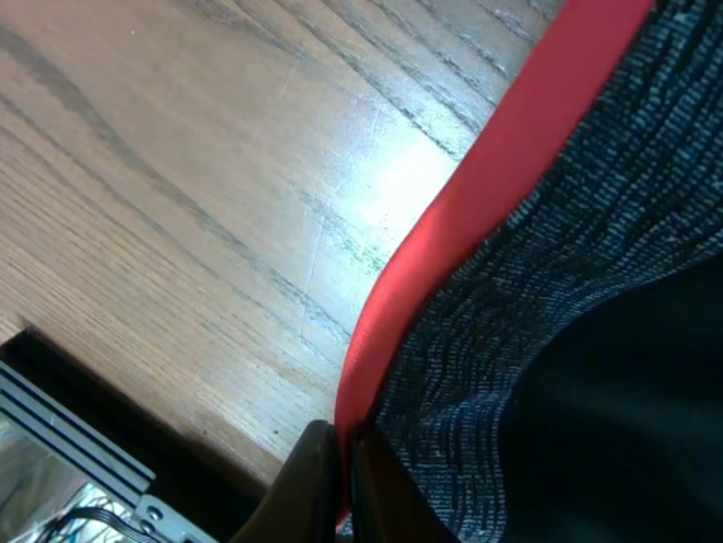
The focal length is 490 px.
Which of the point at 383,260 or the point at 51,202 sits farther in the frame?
the point at 51,202

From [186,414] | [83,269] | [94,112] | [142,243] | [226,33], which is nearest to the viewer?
[226,33]

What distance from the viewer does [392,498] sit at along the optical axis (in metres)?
0.063

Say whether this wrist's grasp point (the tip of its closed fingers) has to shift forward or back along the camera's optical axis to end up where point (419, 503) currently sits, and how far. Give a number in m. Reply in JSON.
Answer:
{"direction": "back", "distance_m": 0.033}

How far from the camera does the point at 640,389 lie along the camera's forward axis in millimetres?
136

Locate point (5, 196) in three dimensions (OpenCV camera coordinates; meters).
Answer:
(-0.151, -0.032, 0.200)

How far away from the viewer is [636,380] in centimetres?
13.5

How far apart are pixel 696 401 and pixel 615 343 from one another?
2.7 cm

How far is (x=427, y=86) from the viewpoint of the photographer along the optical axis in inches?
4.74

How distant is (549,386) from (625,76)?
0.086 metres

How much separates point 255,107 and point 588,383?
0.405 ft

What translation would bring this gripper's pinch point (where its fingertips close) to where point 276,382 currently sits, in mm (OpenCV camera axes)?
(-30, 11, 102)

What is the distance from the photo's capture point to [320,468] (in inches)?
2.81

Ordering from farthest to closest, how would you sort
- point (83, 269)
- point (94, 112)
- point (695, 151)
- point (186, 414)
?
point (186, 414), point (83, 269), point (94, 112), point (695, 151)

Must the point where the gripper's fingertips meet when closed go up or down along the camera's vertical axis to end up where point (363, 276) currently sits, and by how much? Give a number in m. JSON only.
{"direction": "up", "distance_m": 0.032}

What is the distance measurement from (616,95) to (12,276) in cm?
25.7

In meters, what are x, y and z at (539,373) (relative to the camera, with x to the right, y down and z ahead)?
(0.052, 0.030, 0.144)

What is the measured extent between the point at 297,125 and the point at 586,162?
7.5 centimetres

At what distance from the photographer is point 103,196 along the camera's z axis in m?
0.179

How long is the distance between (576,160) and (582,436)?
0.088 meters

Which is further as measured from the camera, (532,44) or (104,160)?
(104,160)

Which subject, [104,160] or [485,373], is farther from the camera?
[104,160]

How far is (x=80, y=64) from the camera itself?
0.500 ft

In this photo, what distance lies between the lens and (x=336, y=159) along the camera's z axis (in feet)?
0.454

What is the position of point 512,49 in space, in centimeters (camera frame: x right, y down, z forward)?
(3.4, -5.0, 11.0)

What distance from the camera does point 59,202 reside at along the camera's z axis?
0.189 metres

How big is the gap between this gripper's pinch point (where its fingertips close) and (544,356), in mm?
74
